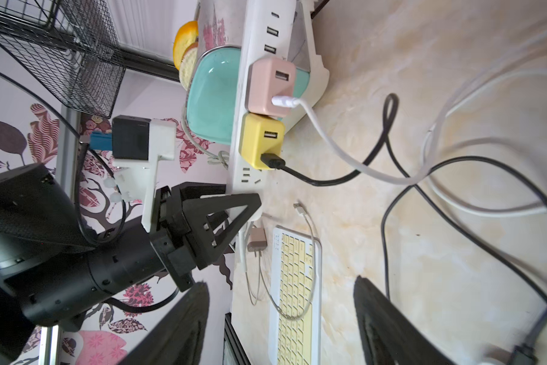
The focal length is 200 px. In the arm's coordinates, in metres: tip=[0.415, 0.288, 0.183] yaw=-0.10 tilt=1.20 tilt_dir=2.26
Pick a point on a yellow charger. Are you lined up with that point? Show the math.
Yellow charger: at (261, 140)
Spot straight below the gripper: (453, 266)
Gap right in the picture ≈ -0.055 m
Gap up in the picture ≈ 0.093 m
Picture right, in the arm's axes = (cos(yaw), sin(yaw)) = (cos(-0.10), sin(-0.10)) = (0.995, -0.100)
Picture up, in the arm's axes = (-sin(yaw), cos(yaw)) = (0.100, 0.995)
Move = gap right × picture right + gap up × picture up = -0.055 × (0.995, -0.100) + 0.093 × (0.100, 0.995) = (-0.045, 0.098) m
Target = tip + move = (0.415, 0.288) + (-0.045, 0.098) = (0.370, 0.386) m
Distance to move = √((-0.045)² + 0.098²) = 0.108 m
Lined up (within 0.02 m)? 0.108 ≥ 0.02, so no
